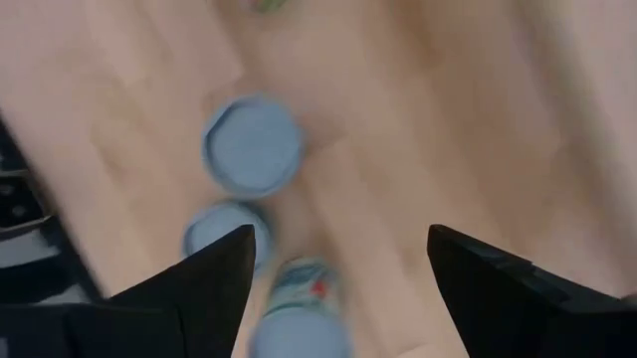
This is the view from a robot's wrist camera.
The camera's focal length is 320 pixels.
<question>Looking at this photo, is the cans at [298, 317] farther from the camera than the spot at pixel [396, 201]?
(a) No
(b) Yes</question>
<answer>a</answer>
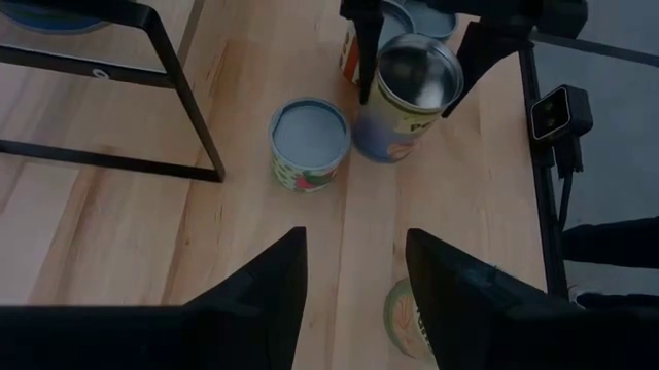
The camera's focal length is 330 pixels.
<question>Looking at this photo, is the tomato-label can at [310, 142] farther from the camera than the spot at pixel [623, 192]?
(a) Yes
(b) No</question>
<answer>b</answer>
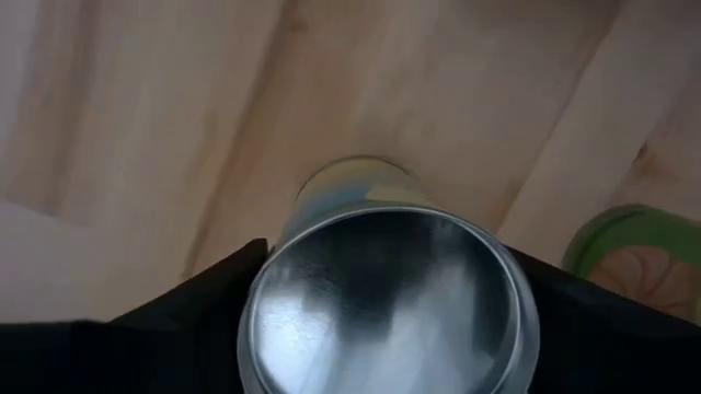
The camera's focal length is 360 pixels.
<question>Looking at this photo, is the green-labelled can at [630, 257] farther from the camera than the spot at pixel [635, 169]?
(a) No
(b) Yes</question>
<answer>a</answer>
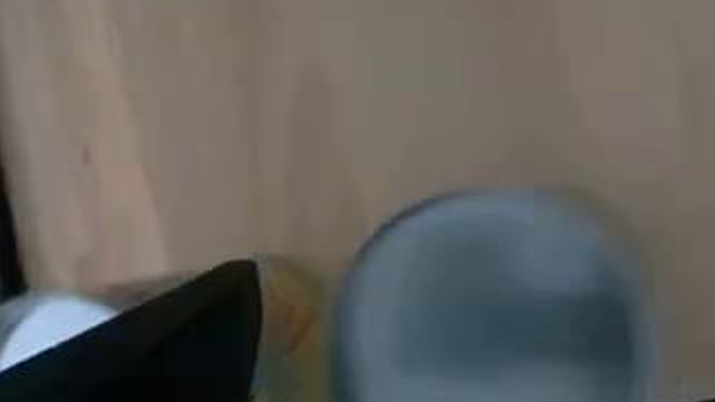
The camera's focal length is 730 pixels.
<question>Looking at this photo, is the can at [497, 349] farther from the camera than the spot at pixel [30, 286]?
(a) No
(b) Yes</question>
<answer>a</answer>
